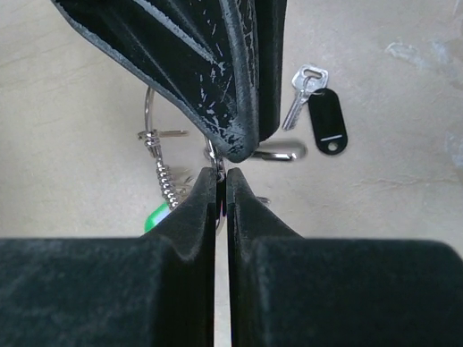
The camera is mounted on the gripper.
teleop here, will the black key tag near (329, 128) fit between the pads at 9 mm open?
no
The black key tag near (329, 128): how long in mm? Just the number.
48
distance camera the small silver key near (311, 78)
[mm] Just the number.
263
